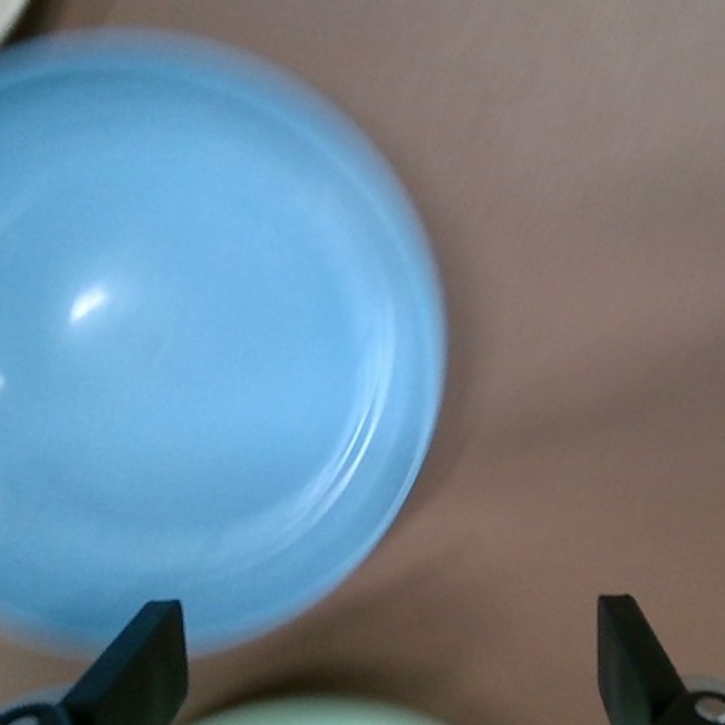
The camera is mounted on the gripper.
| vertical error from the tool axis to the blue plate located at (153, 325), wrist view | 5.9 centimetres up. |
| forward gap from the fingertips along the gripper's pointing direction to the blue plate located at (153, 325) | 8.2 centimetres. |
